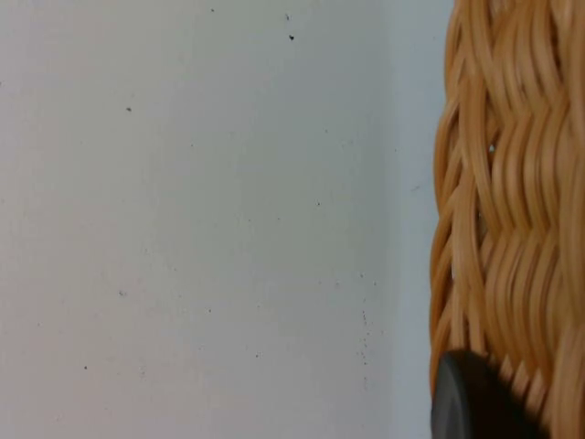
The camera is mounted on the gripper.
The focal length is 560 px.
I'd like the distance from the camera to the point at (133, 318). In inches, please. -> About 10.0 inches
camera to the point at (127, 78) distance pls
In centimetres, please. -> About 25.6 centimetres
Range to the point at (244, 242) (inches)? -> About 11.1 inches
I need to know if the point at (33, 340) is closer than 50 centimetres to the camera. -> Yes
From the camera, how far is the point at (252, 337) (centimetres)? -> About 28.2 centimetres
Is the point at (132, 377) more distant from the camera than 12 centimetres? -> Yes
